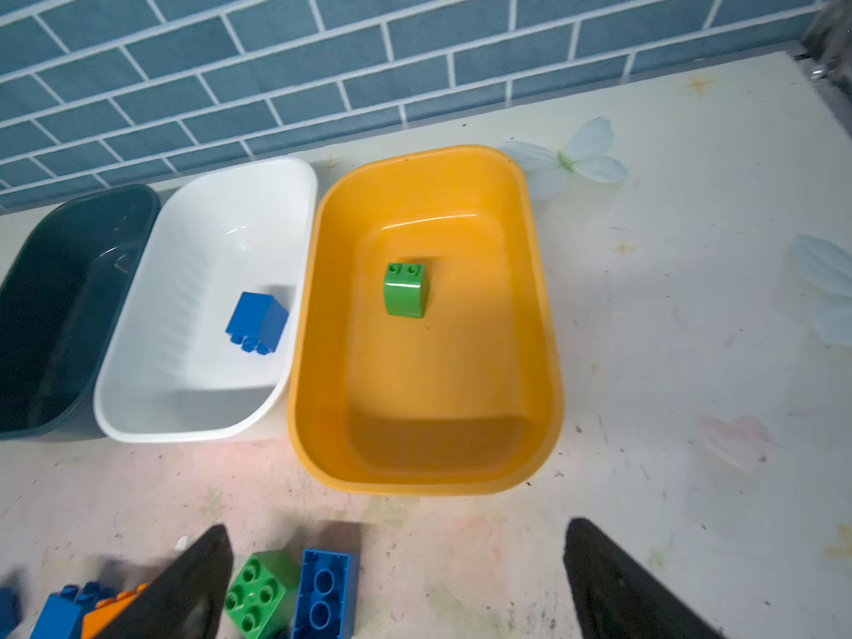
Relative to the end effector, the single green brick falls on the right.
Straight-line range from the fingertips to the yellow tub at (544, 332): 15.7 cm.
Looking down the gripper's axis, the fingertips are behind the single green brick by 21.5 cm.
